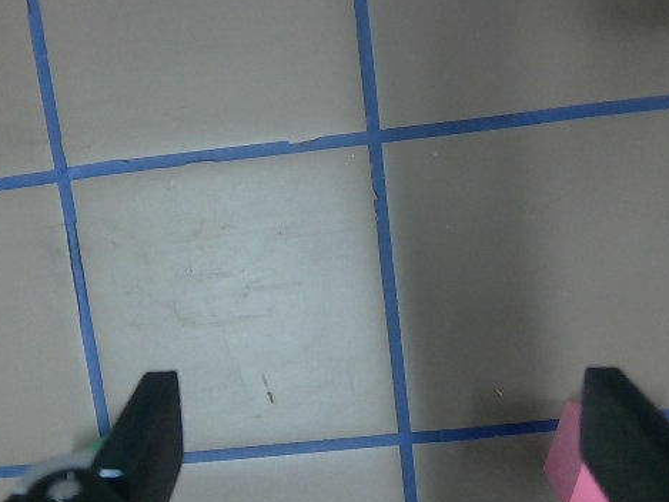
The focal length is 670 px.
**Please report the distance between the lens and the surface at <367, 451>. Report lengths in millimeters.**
536

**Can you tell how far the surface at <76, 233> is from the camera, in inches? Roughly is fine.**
20

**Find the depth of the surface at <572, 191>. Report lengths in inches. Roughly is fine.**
19

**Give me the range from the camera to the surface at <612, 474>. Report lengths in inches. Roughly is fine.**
5

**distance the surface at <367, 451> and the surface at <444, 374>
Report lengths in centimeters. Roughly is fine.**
9

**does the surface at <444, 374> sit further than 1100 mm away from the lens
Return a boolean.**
False

